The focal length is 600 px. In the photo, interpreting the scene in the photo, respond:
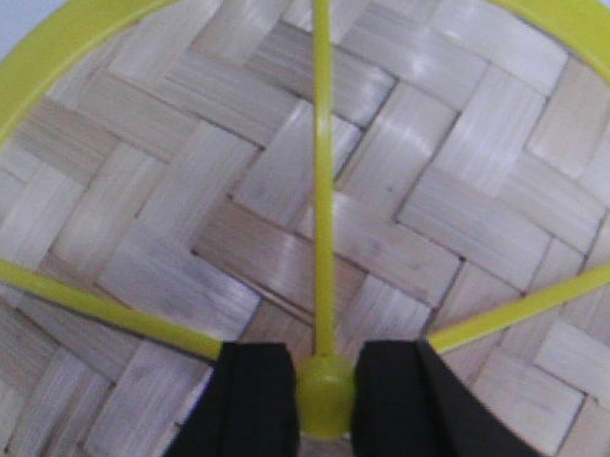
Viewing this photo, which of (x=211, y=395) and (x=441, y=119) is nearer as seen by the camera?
(x=211, y=395)

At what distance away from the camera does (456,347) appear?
0.429ft

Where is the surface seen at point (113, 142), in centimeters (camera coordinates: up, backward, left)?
(1.9, -13.8, 4.3)

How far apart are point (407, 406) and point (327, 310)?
0.033 m

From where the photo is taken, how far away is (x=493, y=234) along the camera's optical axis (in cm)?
13.4

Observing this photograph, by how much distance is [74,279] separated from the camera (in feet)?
0.433

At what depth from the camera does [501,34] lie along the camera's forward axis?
144mm

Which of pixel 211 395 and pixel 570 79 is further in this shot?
pixel 570 79

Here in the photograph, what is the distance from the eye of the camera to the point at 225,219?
5.14 inches

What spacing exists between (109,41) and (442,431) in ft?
0.370

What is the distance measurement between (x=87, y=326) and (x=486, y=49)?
11.0 centimetres

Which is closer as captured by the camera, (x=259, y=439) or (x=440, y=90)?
(x=259, y=439)

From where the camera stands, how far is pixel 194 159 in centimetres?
13.4

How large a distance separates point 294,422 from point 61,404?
0.184 feet

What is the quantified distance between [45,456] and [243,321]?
4.9 cm

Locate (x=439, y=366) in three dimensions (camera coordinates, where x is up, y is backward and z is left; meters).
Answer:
(-0.023, -0.101, -0.023)

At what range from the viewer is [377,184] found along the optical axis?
13.3cm

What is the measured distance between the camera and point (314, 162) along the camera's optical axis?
0.435ft

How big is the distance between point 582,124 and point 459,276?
4.9cm

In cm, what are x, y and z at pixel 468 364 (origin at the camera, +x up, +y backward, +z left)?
(-3.0, -13.2, -3.6)

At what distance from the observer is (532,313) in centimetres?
13.3
